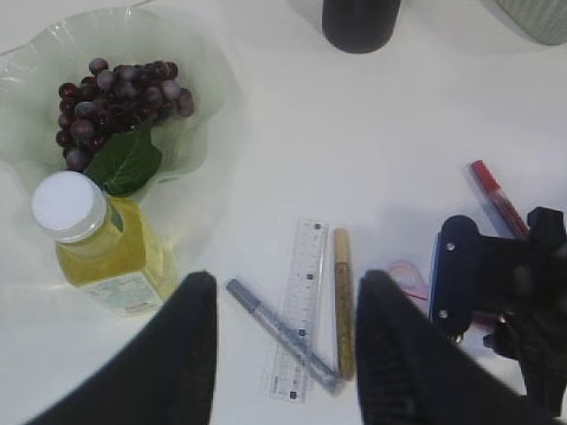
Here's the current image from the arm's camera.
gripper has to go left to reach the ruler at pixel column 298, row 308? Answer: No
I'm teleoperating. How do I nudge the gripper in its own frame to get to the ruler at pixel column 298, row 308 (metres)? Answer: Move the gripper 0.016 m right, 0.235 m down and 0.330 m forward.
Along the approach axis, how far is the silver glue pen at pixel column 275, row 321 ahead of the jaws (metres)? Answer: It's 0.319 m.
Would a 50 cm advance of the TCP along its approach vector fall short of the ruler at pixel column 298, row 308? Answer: No
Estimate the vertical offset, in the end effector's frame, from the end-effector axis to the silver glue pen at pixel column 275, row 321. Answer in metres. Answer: It's 0.240 m down.
